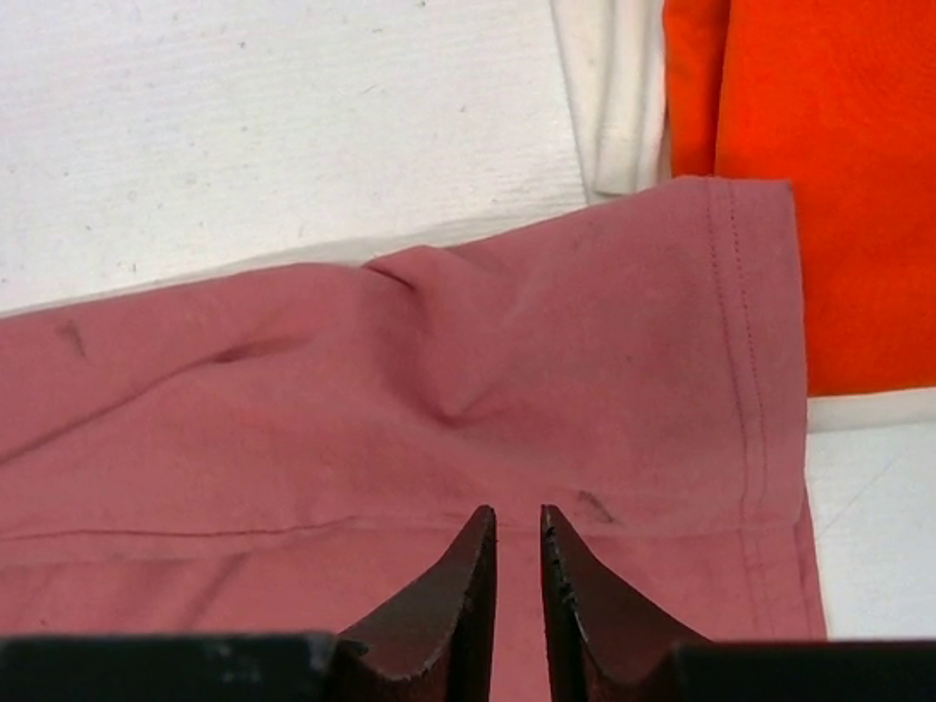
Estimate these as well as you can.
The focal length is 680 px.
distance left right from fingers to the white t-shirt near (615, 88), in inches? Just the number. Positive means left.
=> -1.2
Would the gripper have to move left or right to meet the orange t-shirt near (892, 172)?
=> right
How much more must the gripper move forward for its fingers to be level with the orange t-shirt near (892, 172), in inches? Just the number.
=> 3.6
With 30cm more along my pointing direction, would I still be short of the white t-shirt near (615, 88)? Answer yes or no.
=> no
